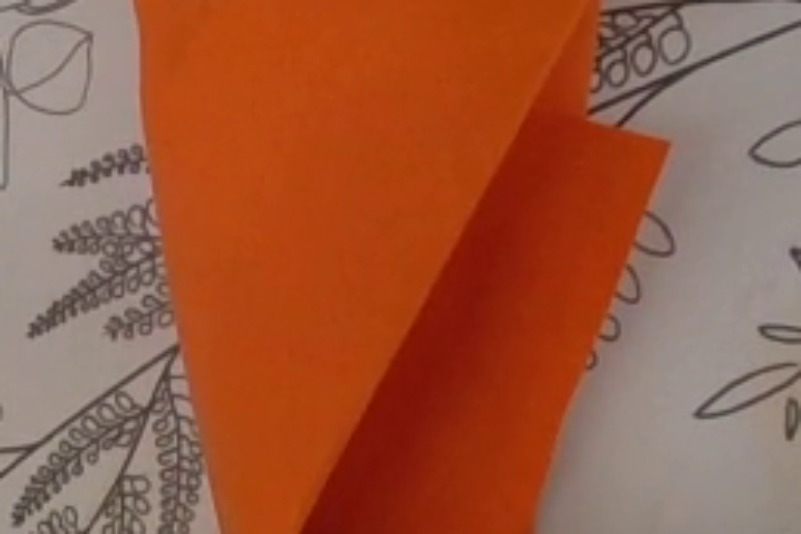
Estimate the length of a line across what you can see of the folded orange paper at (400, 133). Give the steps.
Real size ≈ 4.2 cm
Edge pixels: (145, 112), (662, 155)
Size in the image = √((662 - 145)² + (155 - 112)²) = 519 px
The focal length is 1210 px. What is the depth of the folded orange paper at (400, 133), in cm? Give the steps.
Depth = focal length · real size / size in the image = 1210 · 4.2 / 519 = 9.8 cm
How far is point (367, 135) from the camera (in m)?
0.09
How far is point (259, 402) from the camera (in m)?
0.09
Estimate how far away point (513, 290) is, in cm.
9.1
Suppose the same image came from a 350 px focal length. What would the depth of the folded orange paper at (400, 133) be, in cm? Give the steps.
Depth = focal length · real size / size in the image = 350 · 4.2 / 519 = 2.8 cm
